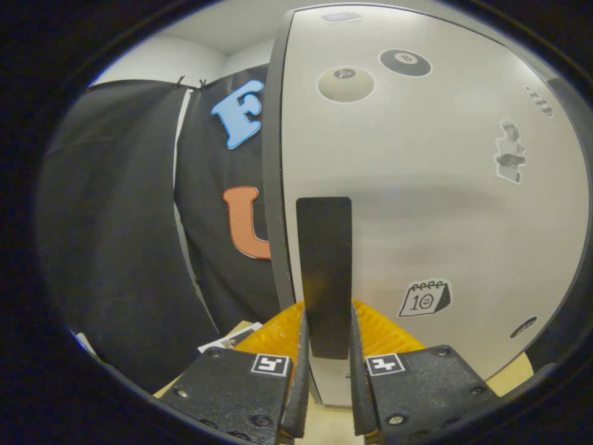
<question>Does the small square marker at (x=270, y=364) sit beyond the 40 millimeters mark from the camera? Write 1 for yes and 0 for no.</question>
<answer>1</answer>
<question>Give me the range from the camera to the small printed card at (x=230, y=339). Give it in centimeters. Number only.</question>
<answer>51.3</answer>
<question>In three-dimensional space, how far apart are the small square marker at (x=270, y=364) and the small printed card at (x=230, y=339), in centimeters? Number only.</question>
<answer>61.8</answer>
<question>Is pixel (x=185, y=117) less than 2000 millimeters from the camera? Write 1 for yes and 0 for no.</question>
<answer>1</answer>
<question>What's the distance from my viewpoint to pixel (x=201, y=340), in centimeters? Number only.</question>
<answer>78.4</answer>
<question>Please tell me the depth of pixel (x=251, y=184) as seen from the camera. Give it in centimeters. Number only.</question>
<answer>74.7</answer>
